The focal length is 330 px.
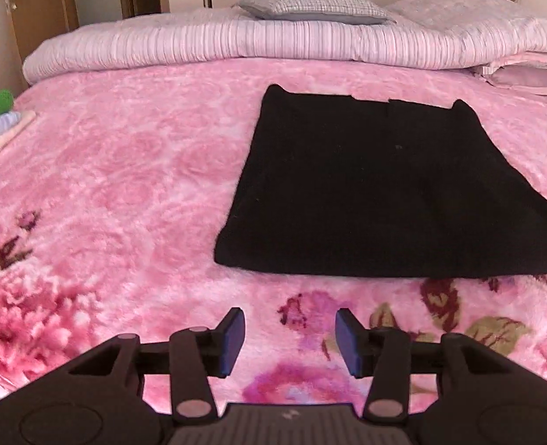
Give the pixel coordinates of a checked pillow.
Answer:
(315,4)

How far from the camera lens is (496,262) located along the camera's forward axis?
273mm

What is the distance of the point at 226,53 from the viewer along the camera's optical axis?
0.812 meters

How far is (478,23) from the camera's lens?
71.6cm

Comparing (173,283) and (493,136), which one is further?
(493,136)

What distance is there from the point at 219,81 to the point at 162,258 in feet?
1.759

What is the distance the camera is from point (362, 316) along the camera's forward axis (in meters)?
0.258

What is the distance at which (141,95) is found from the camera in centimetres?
67.6

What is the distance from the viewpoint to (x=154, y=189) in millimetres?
395

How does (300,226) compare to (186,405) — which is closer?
(186,405)

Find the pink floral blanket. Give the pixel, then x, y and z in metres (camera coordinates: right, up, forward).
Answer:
[122, 184], at (-0.204, 0.052, 0.406)

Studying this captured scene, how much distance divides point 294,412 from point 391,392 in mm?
23

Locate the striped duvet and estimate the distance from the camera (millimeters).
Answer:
[253, 46], 797 millimeters

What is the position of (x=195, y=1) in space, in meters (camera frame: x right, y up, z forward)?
(-0.540, 1.483, 1.789)

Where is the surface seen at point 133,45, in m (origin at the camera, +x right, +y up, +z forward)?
(-0.412, 0.518, 0.791)

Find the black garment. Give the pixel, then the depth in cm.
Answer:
(398, 193), 35.8 cm

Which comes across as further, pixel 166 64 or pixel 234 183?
pixel 166 64

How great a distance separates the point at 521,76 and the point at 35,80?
170.2cm

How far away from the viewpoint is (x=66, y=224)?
346mm

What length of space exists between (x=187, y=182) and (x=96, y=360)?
0.342 m

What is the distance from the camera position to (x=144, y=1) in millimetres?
2607
